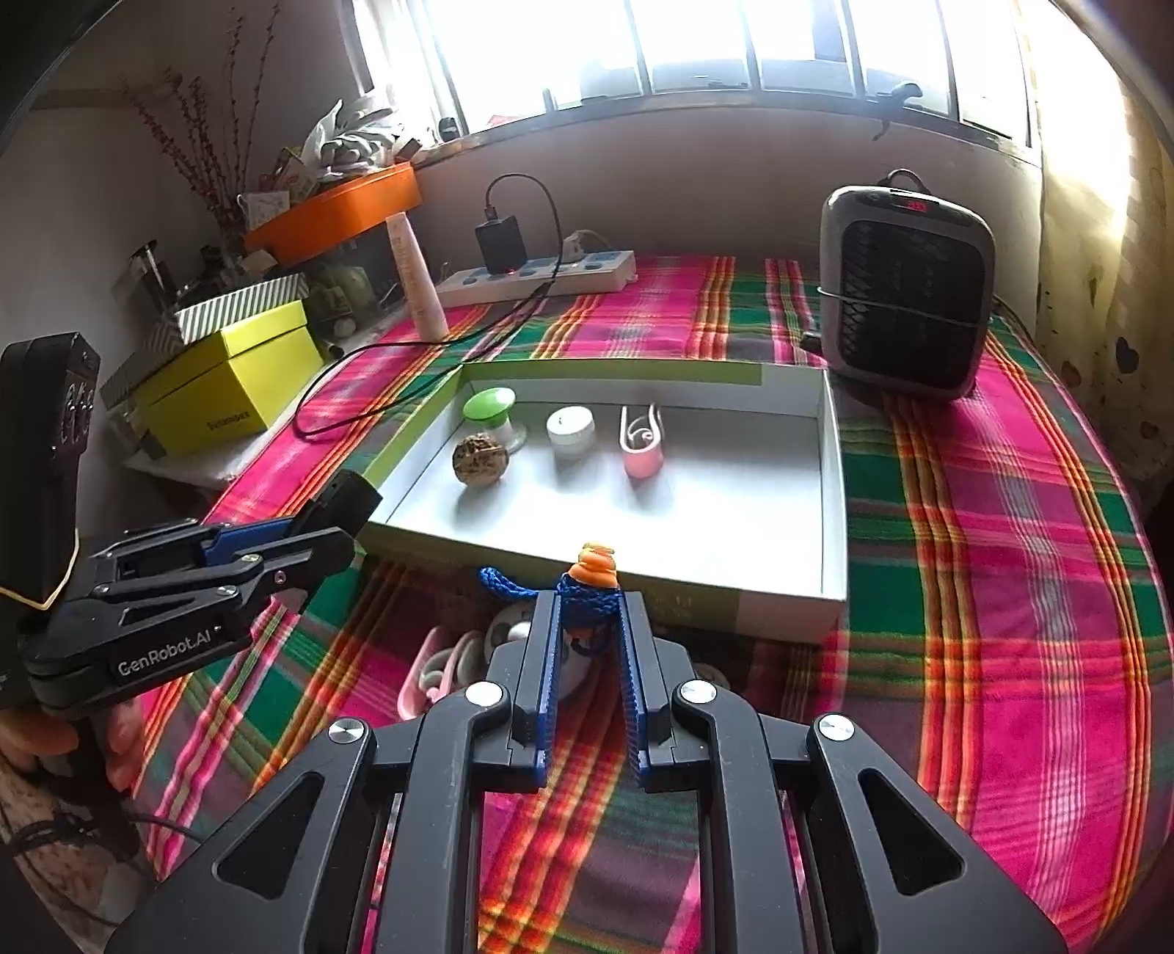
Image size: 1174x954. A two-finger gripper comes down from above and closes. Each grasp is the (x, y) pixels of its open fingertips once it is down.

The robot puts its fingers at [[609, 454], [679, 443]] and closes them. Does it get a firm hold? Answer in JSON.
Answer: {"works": true}

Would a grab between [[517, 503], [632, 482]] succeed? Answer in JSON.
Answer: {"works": false, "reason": "finger_hits_object"}

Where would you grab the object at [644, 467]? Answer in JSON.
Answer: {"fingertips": [[605, 452], [684, 445]]}

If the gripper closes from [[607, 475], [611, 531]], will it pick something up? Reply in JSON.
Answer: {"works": false, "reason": "misses"}

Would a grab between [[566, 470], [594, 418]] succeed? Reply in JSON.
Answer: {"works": true}

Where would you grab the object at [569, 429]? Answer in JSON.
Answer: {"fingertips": [[536, 452], [614, 431]]}

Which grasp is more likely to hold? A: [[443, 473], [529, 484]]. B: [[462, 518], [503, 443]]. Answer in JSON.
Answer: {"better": "A", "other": "blocked"}

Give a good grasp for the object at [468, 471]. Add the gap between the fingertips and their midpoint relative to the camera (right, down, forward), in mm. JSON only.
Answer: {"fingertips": [[445, 474], [528, 480]], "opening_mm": 57, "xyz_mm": [-57, -8, 255]}

